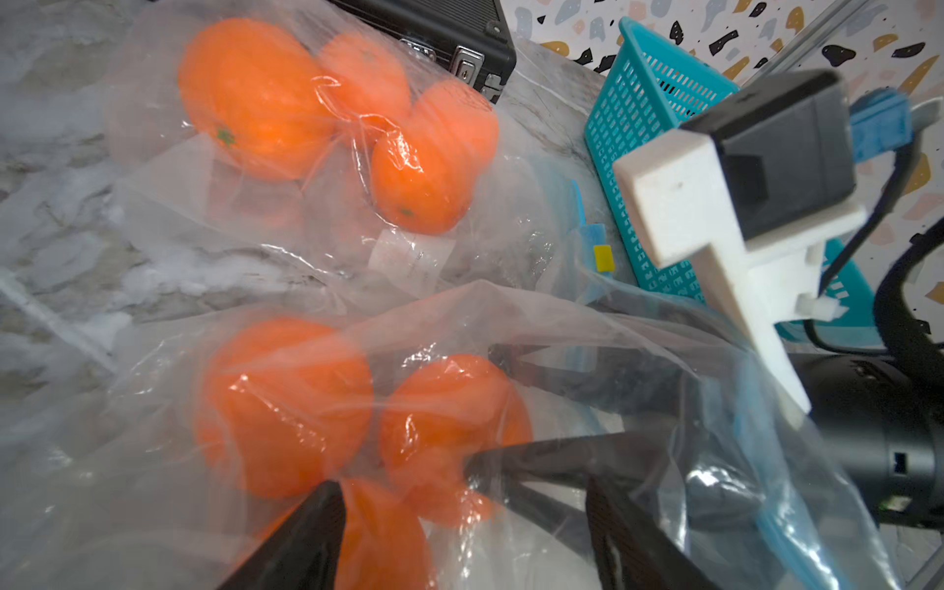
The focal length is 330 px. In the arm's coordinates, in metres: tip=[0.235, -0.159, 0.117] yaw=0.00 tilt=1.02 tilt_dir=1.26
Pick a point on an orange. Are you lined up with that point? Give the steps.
Orange: pixel (247, 74)
Going straight down, the gripper lands at: (381, 493)
Error right in the picture ≈ -0.100 m
Error up in the picture ≈ 0.165 m
Picture right, in the arm's axes = (cos(yaw), sin(yaw)) = (cos(0.00), sin(0.00)) = (1.000, 0.000)
Picture up, in the arm's axes = (-sin(yaw), cos(yaw)) = (0.000, 1.000)
Move = error right * picture right + error up * picture up = -0.100 * (1.000, 0.000) + 0.165 * (0.000, 1.000) = (-0.100, 0.165) m
Target = tip + move = (0.235, -0.159) + (-0.100, 0.165) = (0.135, 0.006) m
Length of the move = sqrt((-0.100)^2 + 0.165^2) = 0.193 m
Lined up (within 0.02 m)? 0.193 >= 0.02, so no
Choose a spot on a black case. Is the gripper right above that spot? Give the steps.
Black case: pixel (457, 31)
Going straight down, the gripper lands at: (381, 493)
Error right in the picture ≈ 0.012 m
Error up in the picture ≈ 0.324 m
Picture right, in the arm's axes = (cos(yaw), sin(yaw)) = (cos(0.00), sin(0.00)) = (1.000, 0.000)
Picture up, in the arm's axes = (-sin(yaw), cos(yaw)) = (0.000, 1.000)
Move = error right * picture right + error up * picture up = 0.012 * (1.000, 0.000) + 0.324 * (0.000, 1.000) = (0.012, 0.324) m
Target = tip + move = (0.235, -0.159) + (0.012, 0.324) = (0.247, 0.165) m
Length of the move = sqrt(0.012^2 + 0.324^2) = 0.324 m
Lined up (within 0.02 m)? 0.324 >= 0.02, so no
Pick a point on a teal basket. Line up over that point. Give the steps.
Teal basket: pixel (647, 87)
Going straight down, the gripper lands at: (381, 493)
Error right in the picture ≈ 0.194 m
Error up in the picture ≈ 0.321 m
Picture right, in the arm's axes = (cos(yaw), sin(yaw)) = (cos(0.00), sin(0.00)) = (1.000, 0.000)
Picture up, in the arm's axes = (-sin(yaw), cos(yaw)) = (0.000, 1.000)
Move = error right * picture right + error up * picture up = 0.194 * (1.000, 0.000) + 0.321 * (0.000, 1.000) = (0.194, 0.321) m
Target = tip + move = (0.235, -0.159) + (0.194, 0.321) = (0.429, 0.162) m
Length of the move = sqrt(0.194^2 + 0.321^2) = 0.375 m
Already lined up (within 0.02 m)? 0.375 >= 0.02, so no
